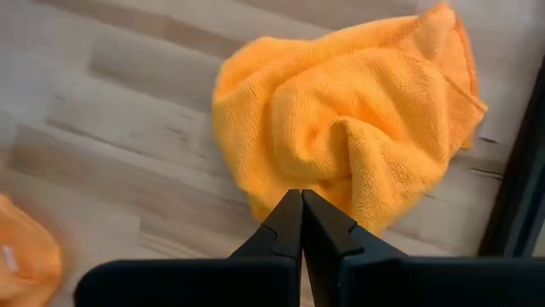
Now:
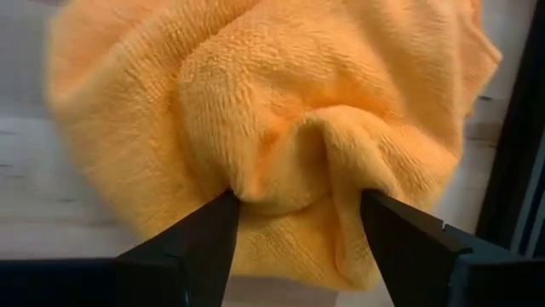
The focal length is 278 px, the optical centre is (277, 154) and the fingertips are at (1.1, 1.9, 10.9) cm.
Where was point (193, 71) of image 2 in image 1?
[281, 91]
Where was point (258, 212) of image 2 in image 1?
[306, 174]
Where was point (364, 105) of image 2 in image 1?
[376, 124]
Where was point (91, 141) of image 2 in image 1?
[226, 121]
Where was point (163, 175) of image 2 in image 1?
[255, 143]
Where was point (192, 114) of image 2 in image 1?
[276, 110]
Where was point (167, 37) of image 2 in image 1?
[272, 74]
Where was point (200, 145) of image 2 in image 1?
[277, 125]
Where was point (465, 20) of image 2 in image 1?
[455, 83]
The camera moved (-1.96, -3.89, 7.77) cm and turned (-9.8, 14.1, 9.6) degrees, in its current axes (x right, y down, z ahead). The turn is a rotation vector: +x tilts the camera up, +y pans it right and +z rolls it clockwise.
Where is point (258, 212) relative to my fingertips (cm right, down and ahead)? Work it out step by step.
In image 1: (306, 174)
Lens distortion: small
Corrected for the turn = (306, 174) rotated by (9.8, -14.1, -9.6) degrees = (236, 127)
Disparity in y = 127 - 212 = -85 px
Pixels from centre = 127 - 154 = -27 px
Depth = (focal length * move down - pixels from centre * move ahead) / disparity = (278 * (-3.89) - (-27) * 7.77) / (-85) = (-1081.42 - (-209.79)) / (-85) = -871.63 / (-85) = 10.3 cm
Right of the camera = (x - centre x) * depth / focal length = (258 - 277) * 10.3 / 278 = -0.7 cm
Down from the camera = (y - centre y) * depth / focal length = (212 - 154) * 10.3 / 278 = 2.1 cm
From the fingertips = (right, down, depth) - fingertips = (-0.7, 2.1, 10.3) - (1.1, 1.9, 10.9) = (-1.8, 0.2, -0.6) cm
Would closing now pinch that exact spot? yes
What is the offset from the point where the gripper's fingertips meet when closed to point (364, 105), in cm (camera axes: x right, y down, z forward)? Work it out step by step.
In image 1: (376, 124)
Lens distortion: small
Corrected for the turn = (376, 124) rotated by (9.8, -14.1, -9.6) degrees = (296, 67)
Disparity in x = 296 - 364 = -68 px
Pixels from centre = 296 - 277 = 19 px
Depth = (focal length * move right - pixels from centre * move ahead) / disparity = (278 * (-1.96) - 19 * 7.77) / (-68) = (-544.88 - 147.63) / (-68) = -692.51 / (-68) = 10.2 cm
Right of the camera = (x - centre x) * depth / focal length = (364 - 277) * 10.2 / 278 = 3.2 cm
Down from the camera = (y - centre y) * depth / focal length = (105 - 154) * 10.2 / 278 = -1.8 cm
From the fingertips = (right, down, depth) - fingertips = (3.2, -1.8, 10.2) - (1.1, 1.9, 10.9) = (2.1, -3.7, -0.7) cm
Would closing now pinch that exact spot? no
